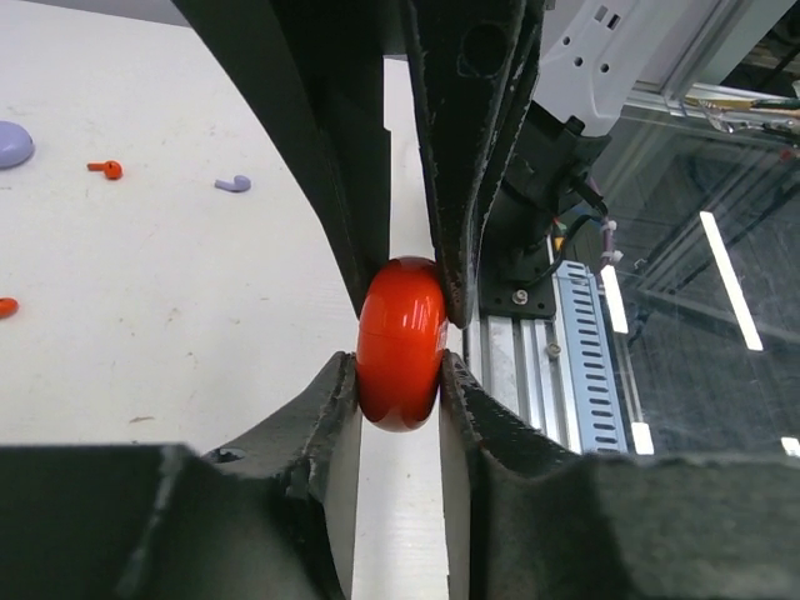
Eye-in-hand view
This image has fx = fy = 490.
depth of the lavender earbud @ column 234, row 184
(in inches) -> 18.3 inches.
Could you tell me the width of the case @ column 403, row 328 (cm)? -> Probably around 2.2 centimetres.
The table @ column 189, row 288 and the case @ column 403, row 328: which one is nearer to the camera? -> I'd say the case.
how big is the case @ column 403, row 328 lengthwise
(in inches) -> About 1.8 inches.
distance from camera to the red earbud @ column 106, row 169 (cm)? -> 44.7 centimetres from the camera.
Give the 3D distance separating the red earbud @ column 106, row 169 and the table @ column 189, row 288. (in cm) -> Just about 15.3 centimetres.
